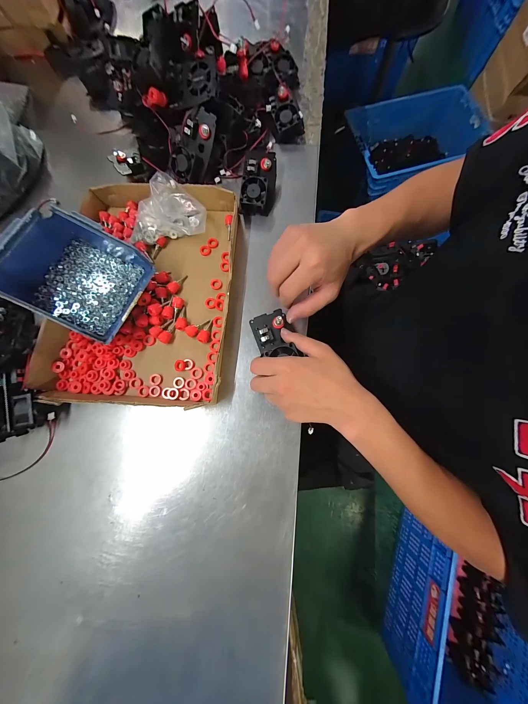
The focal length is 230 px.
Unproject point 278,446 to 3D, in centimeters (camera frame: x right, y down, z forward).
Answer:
(1.9, 12.1, 29.7)

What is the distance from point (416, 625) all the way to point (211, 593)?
976 millimetres

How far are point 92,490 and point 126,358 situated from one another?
0.17 m

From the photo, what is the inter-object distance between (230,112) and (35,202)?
1.209ft

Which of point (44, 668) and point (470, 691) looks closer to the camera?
point (44, 668)

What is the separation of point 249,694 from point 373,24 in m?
1.82

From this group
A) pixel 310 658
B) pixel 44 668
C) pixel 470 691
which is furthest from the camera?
pixel 310 658

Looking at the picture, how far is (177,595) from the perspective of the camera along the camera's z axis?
0.27 meters

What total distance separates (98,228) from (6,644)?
47.3 centimetres

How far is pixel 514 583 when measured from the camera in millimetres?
212

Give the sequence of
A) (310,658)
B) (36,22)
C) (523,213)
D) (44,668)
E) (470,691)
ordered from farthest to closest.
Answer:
(310,658) → (470,691) → (36,22) → (44,668) → (523,213)

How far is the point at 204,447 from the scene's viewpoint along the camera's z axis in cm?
30.0

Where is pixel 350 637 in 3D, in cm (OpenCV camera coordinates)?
(37.1, 123.3, 99.3)

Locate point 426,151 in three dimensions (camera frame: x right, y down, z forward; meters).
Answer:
(0.807, -0.997, 1.142)

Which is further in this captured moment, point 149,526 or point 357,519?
point 357,519

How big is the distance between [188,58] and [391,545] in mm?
1493

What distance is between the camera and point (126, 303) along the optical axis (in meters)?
0.31

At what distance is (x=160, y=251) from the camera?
0.36 metres

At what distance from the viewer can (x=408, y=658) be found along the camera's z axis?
2.453 feet

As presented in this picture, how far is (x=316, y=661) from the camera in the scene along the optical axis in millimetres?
934

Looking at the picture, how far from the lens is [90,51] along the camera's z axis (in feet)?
1.51

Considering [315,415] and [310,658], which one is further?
[310,658]

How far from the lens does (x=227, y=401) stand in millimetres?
313
